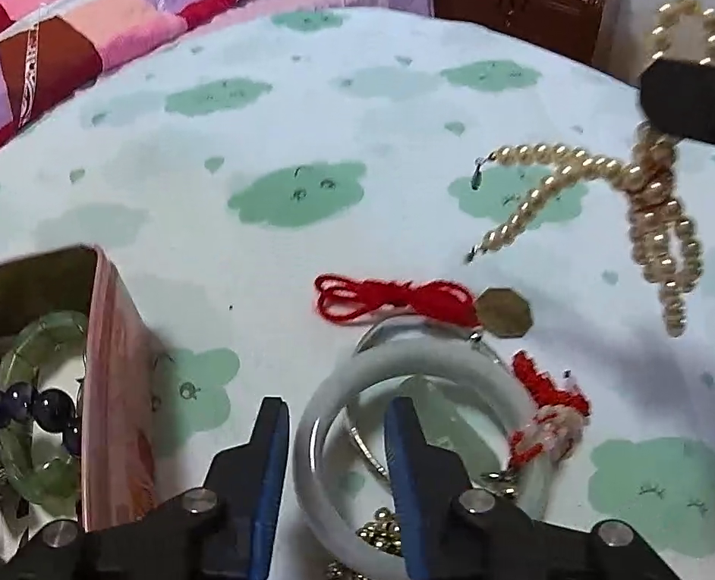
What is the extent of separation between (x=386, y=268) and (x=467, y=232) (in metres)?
0.041

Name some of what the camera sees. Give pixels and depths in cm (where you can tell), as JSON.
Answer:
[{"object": "red-and-white tassel", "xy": [547, 420], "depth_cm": 12.0}, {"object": "brass coin", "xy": [502, 311], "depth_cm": 17.3}, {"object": "pearl necklace", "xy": [650, 192]}, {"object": "white jade bangle", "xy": [328, 451]}, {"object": "green bangle", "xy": [23, 451]}, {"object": "round table", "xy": [297, 133], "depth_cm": 24.8}]

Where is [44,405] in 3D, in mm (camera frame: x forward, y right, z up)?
(115, -94, -35)

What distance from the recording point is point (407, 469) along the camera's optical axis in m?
0.090

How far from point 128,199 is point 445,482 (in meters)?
0.211

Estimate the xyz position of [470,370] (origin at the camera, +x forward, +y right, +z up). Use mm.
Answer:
(138, 35, -24)

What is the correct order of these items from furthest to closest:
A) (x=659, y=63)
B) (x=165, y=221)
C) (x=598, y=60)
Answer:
1. (x=598, y=60)
2. (x=165, y=221)
3. (x=659, y=63)

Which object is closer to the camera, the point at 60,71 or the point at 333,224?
the point at 333,224

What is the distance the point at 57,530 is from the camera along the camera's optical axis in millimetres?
61

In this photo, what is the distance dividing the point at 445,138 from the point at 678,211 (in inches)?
6.27

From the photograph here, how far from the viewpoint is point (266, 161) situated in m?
0.233

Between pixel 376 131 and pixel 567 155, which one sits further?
pixel 376 131

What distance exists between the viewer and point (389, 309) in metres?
0.172

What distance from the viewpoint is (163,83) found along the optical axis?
29.4cm

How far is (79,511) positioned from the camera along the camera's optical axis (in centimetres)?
12.0

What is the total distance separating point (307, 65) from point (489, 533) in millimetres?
305

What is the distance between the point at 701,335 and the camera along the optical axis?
0.519 ft

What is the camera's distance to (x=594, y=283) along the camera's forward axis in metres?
0.179
